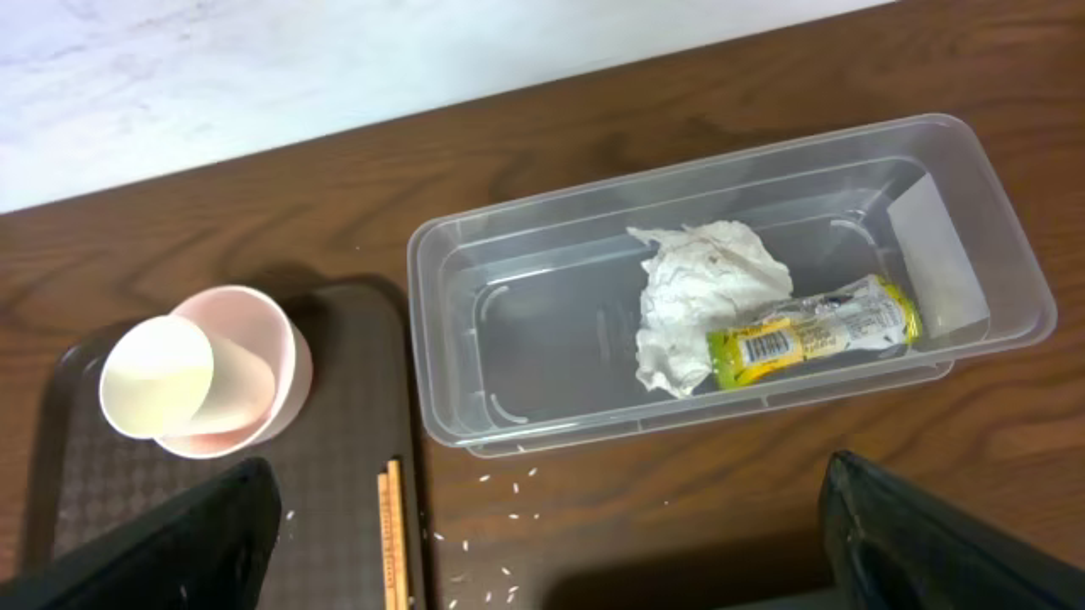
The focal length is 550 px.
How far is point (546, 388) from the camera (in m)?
0.388
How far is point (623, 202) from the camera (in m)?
0.338
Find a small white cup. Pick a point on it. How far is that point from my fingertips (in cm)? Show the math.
Where the fingertips would meet: at (536, 504), depth ≈ 9.5 cm
Small white cup: at (187, 383), depth ≈ 33.8 cm
Ahead = object depth - fingertip depth = 33.8 - 9.5 = 24.3 cm
Right of the fingertips ≈ -21.7 cm
Down from the fingertips ≈ 1.5 cm
Total distance = √(ahead² + right² + down²) = √(24.3² + (-21.7)² + 1.5²) = 32.6 cm
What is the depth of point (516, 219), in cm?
33.4
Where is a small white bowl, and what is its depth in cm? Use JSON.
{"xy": [234, 312], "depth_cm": 40.0}
